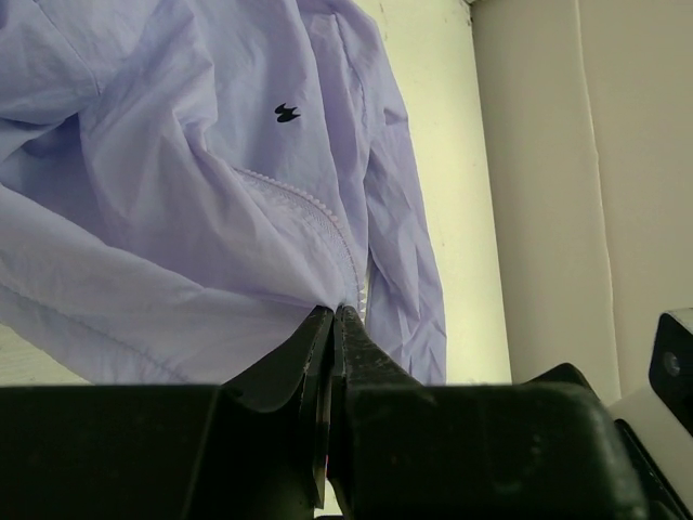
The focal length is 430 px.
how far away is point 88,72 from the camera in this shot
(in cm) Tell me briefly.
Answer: It's 18.2 centimetres away.
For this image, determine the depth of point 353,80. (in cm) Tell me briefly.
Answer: 31.1 centimetres.
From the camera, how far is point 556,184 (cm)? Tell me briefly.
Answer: It's roughly 66.0 centimetres from the lens.
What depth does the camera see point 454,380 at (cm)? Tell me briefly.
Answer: It's about 52.6 centimetres away.
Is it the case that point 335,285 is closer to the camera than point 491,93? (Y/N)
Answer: Y
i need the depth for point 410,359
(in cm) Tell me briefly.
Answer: Point 410,359 sits about 41.2 centimetres away.
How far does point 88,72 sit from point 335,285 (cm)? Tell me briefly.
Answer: Roughly 14.5 centimetres in a straight line.
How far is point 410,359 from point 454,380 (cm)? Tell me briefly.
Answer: The distance is about 14.4 centimetres.
